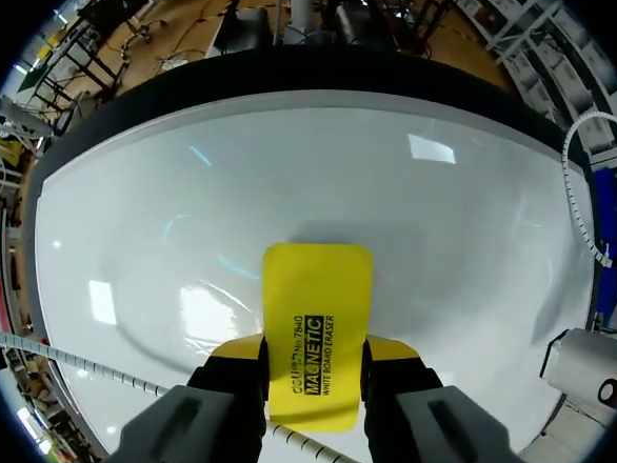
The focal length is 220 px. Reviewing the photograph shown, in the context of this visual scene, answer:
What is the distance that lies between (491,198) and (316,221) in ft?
0.445

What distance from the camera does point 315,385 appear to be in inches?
3.35

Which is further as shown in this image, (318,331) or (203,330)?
(203,330)

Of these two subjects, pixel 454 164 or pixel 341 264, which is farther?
pixel 454 164

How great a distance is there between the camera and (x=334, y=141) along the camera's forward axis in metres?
0.127

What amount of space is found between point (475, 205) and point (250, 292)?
0.161 metres

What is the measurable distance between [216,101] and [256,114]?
0.036 m

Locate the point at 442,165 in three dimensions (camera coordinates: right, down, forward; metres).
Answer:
(0.091, -0.046, 0.127)

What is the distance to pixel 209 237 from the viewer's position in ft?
0.405

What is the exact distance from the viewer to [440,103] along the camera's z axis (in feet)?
0.428

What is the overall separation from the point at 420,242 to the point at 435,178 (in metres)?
0.045

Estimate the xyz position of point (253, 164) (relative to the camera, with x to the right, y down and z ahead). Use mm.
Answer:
(-33, -40, 126)

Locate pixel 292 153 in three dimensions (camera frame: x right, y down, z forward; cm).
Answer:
(-1.0, -4.7, 12.7)

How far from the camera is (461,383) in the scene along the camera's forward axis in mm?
115

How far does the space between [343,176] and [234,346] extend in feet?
0.349

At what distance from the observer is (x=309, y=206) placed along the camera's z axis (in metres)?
0.124

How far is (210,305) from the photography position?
120 mm

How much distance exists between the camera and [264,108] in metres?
0.129

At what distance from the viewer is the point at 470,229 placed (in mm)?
124

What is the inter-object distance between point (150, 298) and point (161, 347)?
0.123 ft

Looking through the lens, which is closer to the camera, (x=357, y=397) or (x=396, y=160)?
(x=357, y=397)
